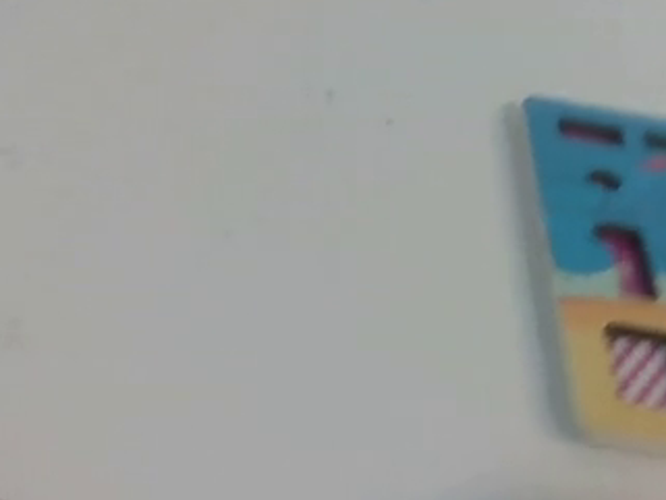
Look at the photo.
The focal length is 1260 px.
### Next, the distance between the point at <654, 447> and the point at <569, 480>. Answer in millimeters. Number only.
27

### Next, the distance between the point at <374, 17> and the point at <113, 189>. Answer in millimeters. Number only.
155

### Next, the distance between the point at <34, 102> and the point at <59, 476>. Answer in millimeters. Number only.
153

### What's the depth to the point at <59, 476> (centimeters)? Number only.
27.2

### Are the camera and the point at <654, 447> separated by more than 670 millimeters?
Nope

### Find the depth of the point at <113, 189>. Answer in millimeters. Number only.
360

